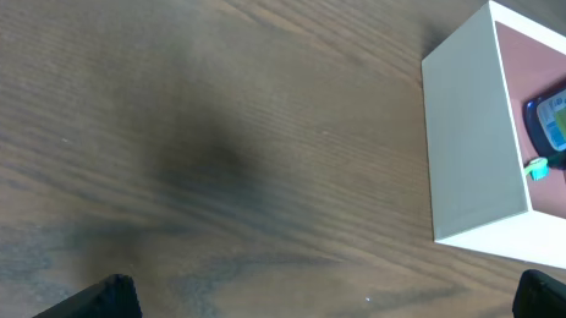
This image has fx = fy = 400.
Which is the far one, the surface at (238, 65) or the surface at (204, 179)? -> the surface at (238, 65)
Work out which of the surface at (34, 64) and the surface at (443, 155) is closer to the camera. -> the surface at (34, 64)
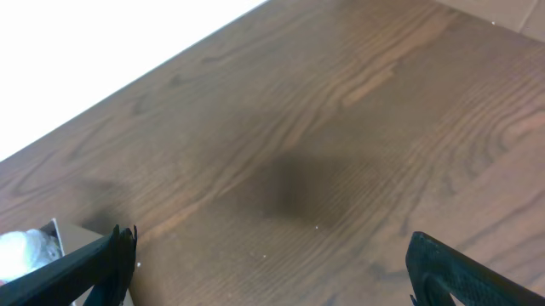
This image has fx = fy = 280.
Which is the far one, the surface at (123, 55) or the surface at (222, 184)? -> the surface at (123, 55)
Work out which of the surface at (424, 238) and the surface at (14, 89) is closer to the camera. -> the surface at (424, 238)
